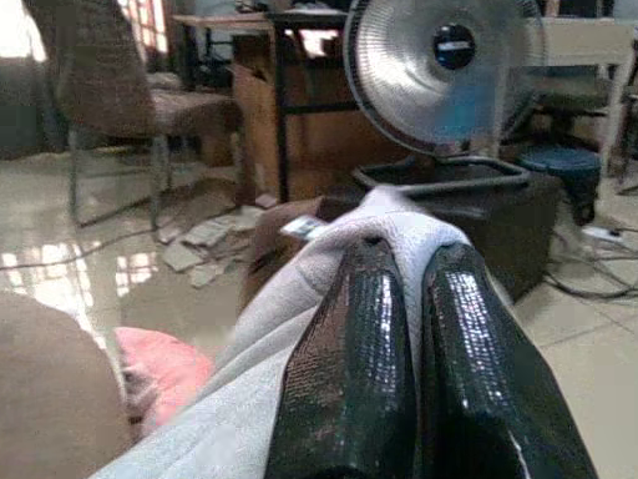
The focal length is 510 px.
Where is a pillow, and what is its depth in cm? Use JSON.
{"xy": [165, 371], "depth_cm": 54.7}
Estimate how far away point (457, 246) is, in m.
0.088
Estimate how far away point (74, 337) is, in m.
0.553
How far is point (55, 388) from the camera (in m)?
0.465
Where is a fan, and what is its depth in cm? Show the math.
Location: (445, 46)
Endpoints: (348, 75), (543, 59)
Size in the image = sqrt((543 - 348)^2 + (75 - 59)^2) = 196 px
Real size: about 43.3 cm
Distance = focal length * real size / size in the image = 510 * 43.3 / 196 = 112.7 cm
